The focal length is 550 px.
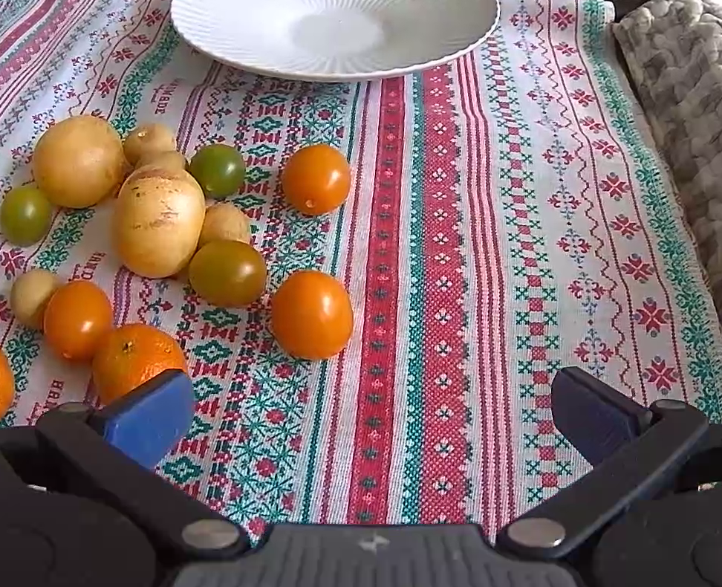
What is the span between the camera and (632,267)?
9.66 inches

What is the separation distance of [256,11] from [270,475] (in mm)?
301

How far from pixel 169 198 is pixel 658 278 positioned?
0.739 ft

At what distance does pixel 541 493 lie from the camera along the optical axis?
0.625ft

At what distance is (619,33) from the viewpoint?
0.338 meters

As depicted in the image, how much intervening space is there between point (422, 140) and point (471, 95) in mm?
59

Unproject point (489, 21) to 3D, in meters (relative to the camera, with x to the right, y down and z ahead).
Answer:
(0.078, -0.164, 0.300)

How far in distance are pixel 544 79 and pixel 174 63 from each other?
0.808ft

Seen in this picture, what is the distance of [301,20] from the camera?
35.1cm

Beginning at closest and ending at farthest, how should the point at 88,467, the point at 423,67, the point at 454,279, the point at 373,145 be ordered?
the point at 88,467
the point at 454,279
the point at 423,67
the point at 373,145

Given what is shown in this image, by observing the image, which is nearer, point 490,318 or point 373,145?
point 490,318

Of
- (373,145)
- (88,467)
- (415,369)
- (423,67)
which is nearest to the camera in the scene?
(88,467)

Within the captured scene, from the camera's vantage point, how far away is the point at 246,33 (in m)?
0.321

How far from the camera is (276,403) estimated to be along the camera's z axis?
20.7 centimetres

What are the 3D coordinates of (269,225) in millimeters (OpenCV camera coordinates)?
(-44, -32, 261)

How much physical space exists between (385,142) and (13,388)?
21.8cm

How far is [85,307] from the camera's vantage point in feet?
0.673

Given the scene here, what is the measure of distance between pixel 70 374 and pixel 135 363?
0.166 feet

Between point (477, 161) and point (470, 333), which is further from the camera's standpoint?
point (477, 161)

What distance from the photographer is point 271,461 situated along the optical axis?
0.632ft

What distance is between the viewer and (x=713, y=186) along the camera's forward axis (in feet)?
0.886

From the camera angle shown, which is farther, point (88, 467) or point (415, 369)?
point (415, 369)

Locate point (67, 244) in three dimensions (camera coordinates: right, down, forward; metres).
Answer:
(-0.146, -0.022, 0.248)
